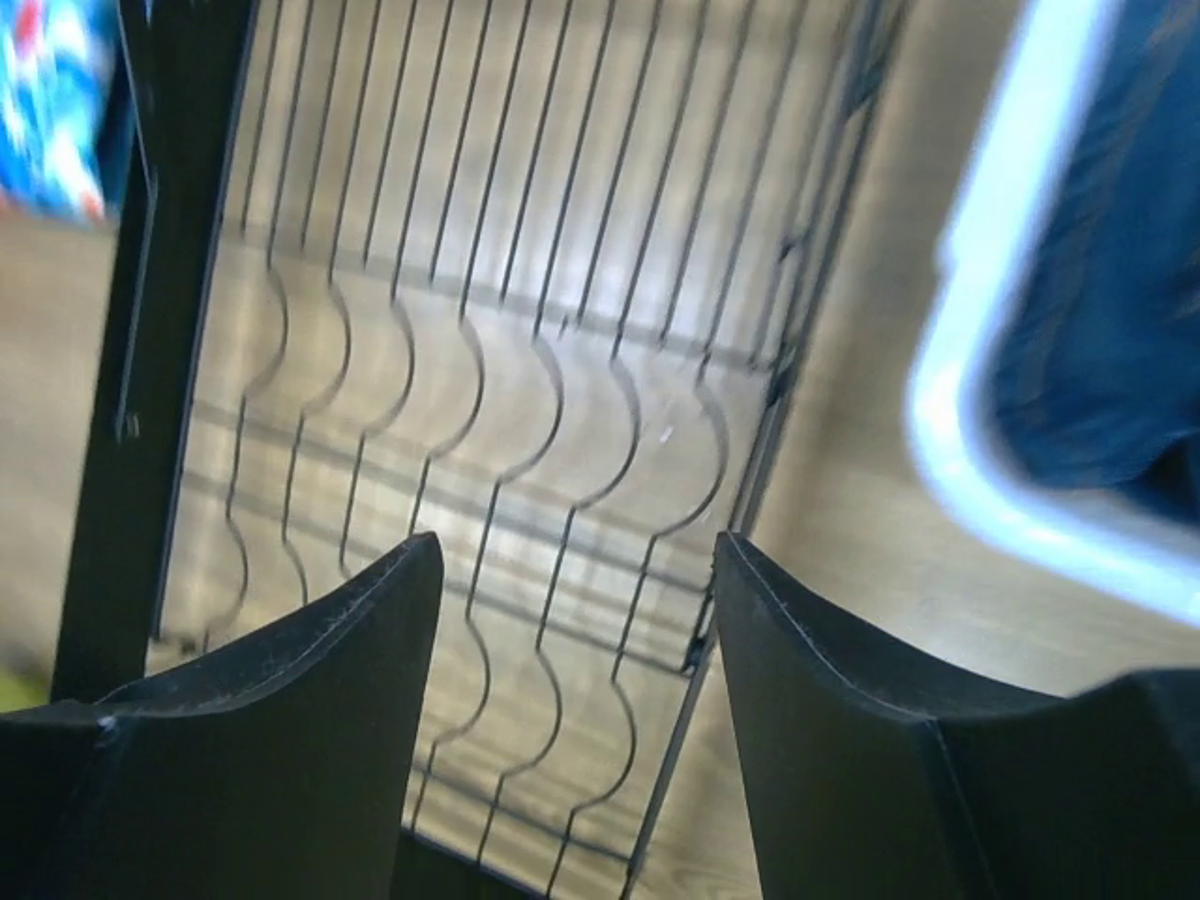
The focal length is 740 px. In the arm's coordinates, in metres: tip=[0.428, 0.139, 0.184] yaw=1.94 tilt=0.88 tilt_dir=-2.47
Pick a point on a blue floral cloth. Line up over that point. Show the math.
Blue floral cloth: pixel (60, 45)
Where the gripper would land: (724, 482)
Gap right in the image: about -0.277 m
Gap up in the image: about 0.193 m
Image right, in the arm's axes = (cos(yaw), sin(yaw)) = (cos(1.94), sin(1.94)) = (-0.361, 0.933)
Image up, in the arm's axes = (-sin(yaw), cos(yaw)) = (-0.933, -0.361)
Move = gap right * image right + gap up * image up = -0.277 * (-0.361, 0.933) + 0.193 * (-0.933, -0.361) = (-0.080, -0.328) m
Target = tip + move = (0.428, 0.139) + (-0.080, -0.328) = (0.348, -0.189) m
Length of the move = sqrt((-0.080)^2 + (-0.328)^2) = 0.338 m
Lined up before the move (within 0.02 m)? 0.338 >= 0.02, so no
